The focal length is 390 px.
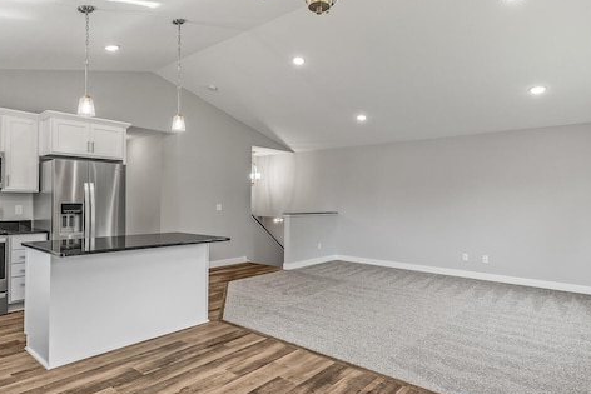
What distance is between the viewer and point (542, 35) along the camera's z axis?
156 inches

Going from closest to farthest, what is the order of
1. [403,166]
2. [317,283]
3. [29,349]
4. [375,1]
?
[29,349]
[375,1]
[317,283]
[403,166]

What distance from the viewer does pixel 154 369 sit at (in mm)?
2835

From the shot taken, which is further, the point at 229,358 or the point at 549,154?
the point at 549,154

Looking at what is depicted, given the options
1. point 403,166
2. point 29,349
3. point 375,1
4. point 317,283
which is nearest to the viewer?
point 29,349

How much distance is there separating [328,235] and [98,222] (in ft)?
14.6

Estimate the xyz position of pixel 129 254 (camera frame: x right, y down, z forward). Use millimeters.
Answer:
(-1429, 494, 3267)

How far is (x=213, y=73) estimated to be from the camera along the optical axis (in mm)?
5808

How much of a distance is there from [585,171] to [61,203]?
676 cm

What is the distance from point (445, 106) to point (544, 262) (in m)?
2.65

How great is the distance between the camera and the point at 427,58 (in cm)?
460

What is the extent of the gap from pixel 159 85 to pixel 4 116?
7.83ft

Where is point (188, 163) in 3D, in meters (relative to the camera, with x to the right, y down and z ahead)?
(-1.83, -0.57, 6.52)

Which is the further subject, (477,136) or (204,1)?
(477,136)

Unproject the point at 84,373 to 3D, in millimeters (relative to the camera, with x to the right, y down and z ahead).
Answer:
(-1523, 1272, 2725)

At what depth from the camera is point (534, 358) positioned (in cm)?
334

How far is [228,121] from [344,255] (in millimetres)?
3489

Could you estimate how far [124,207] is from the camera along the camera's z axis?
500 centimetres

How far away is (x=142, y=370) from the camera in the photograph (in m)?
2.81

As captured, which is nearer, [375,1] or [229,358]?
[229,358]

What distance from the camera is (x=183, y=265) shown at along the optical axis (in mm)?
3692

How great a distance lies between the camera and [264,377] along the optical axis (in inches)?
111

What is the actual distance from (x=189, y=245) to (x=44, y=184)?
7.09ft
